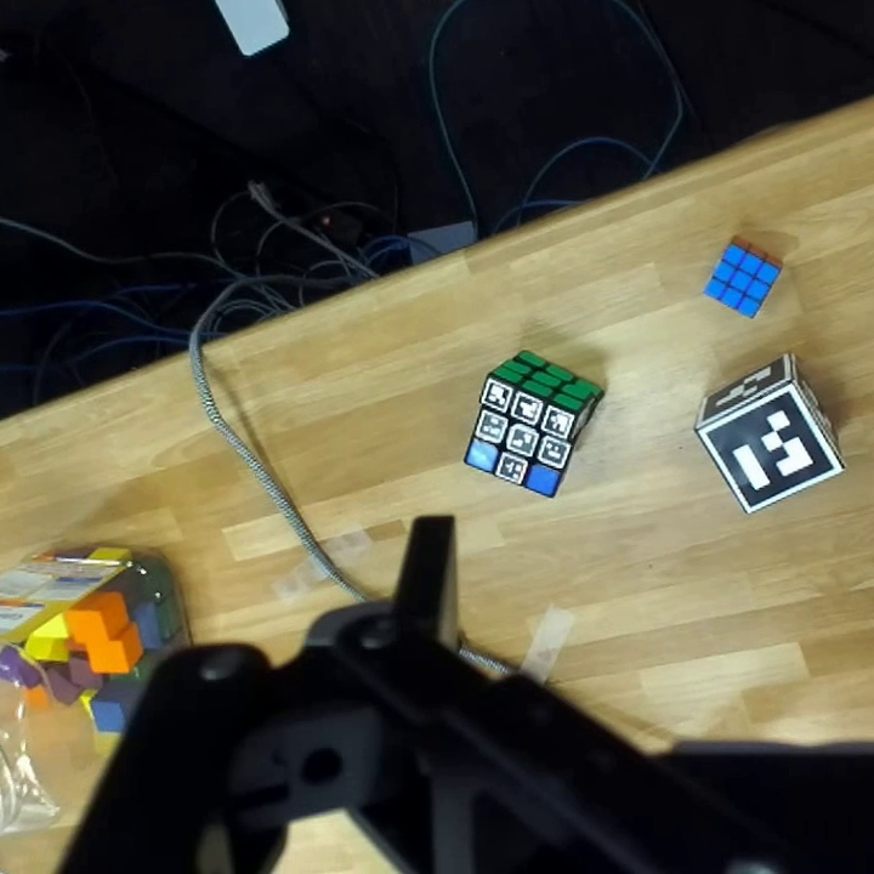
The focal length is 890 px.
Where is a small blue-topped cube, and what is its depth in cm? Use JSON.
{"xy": [744, 277], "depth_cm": 46.4}
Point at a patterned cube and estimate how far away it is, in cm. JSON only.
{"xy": [525, 430], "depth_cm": 48.9}
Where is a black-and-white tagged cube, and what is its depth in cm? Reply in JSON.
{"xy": [771, 443], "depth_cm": 46.3}
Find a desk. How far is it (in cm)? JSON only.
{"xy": [682, 656], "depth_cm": 58.0}
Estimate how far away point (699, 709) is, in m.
0.591
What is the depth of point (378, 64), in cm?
124.3
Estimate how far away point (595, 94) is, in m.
1.184
